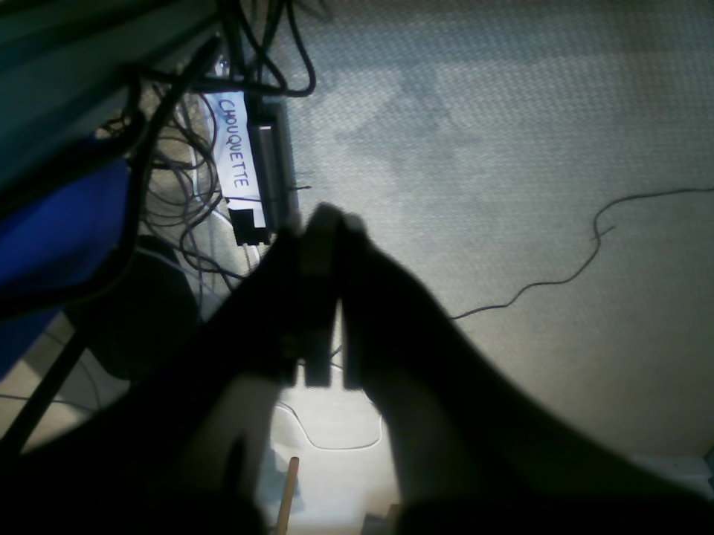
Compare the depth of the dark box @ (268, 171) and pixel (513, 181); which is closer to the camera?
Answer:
Looks like the dark box @ (268, 171).
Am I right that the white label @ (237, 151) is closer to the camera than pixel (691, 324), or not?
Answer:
Yes
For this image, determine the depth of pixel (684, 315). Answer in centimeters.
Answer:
Roughly 93.1 centimeters.
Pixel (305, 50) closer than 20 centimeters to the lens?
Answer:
No
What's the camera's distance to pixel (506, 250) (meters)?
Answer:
Maybe 0.802 meters.
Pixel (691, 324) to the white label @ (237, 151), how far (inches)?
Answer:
The distance is about 40.3 inches.
